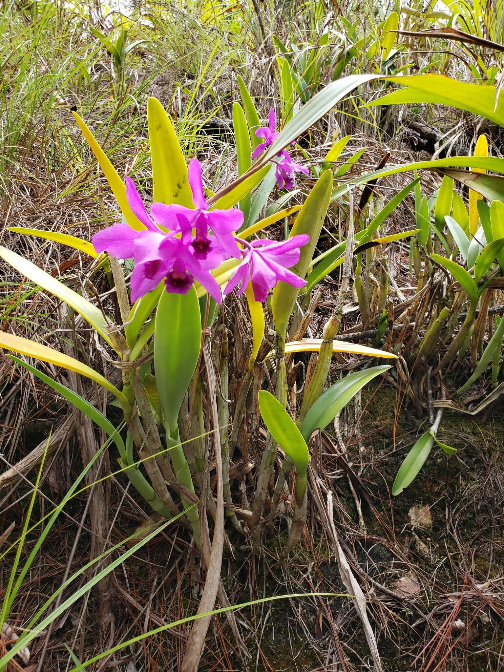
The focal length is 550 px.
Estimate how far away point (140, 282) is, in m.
0.443
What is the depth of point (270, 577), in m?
0.647
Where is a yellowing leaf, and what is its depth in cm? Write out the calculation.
Location: (111, 177)
Opposite edges: (76, 112), (139, 230)
Size in pixels = sqrt((139 - 76)**2 + (230 - 112)**2) = 134 px
Actual size ~ 11.5 cm
Distance = focal length * actual size / size in pixels = 550 * 11.5 / 134 = 47.2 cm
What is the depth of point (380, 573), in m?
0.671
